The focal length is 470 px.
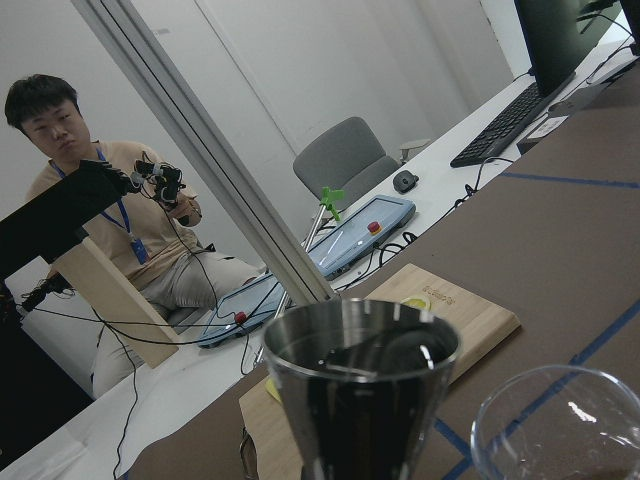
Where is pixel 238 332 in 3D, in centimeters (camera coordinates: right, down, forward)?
(-19.9, 21.9, 113.1)

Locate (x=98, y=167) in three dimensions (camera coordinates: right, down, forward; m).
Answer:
(-0.562, -0.190, 1.177)

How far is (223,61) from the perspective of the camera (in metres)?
2.47

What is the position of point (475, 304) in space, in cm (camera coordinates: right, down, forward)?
(18.2, 7.3, 54.6)

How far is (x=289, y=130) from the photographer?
2.65m

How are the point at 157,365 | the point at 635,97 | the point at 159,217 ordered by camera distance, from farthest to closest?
the point at 159,217 > the point at 157,365 > the point at 635,97

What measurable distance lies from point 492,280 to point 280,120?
86.98 inches

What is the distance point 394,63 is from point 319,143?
103.1cm

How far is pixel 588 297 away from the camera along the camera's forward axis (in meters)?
0.48

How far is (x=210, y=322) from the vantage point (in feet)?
4.17

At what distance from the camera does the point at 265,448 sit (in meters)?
0.55

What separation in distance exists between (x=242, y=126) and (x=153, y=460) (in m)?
2.11

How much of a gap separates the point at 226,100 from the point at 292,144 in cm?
43.3

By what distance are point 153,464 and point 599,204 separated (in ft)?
2.37

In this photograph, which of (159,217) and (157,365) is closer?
(157,365)

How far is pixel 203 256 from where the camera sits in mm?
1647

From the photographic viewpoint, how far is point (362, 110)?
9.151ft

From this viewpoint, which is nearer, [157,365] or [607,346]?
[607,346]

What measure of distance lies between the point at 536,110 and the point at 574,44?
0.28m

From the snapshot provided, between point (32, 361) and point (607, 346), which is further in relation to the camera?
point (32, 361)

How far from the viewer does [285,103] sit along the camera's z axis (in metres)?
2.62

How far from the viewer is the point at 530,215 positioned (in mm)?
666

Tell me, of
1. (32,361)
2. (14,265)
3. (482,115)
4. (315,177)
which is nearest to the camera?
(14,265)
